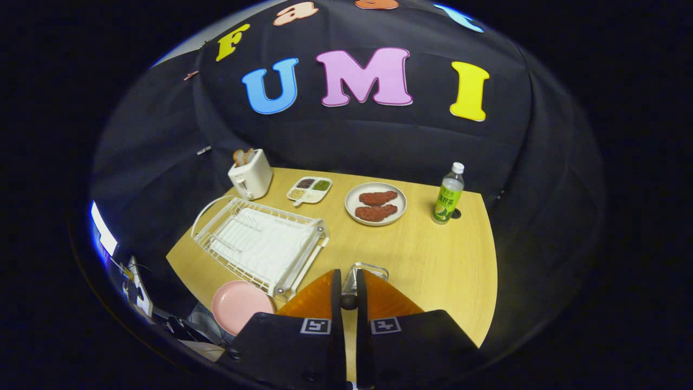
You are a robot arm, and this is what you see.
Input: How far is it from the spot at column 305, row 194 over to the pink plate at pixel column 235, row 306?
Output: That's roughly 20 in.
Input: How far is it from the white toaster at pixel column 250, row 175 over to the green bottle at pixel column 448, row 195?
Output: That's roughly 26 in.
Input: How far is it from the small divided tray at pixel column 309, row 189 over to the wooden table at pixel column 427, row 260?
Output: That's roughly 19 in.
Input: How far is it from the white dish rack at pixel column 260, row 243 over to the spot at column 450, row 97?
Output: That's roughly 34 in.
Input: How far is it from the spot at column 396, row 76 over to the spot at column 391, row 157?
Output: That's roughly 15 in.
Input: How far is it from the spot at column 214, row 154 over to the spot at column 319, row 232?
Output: That's roughly 43 in.
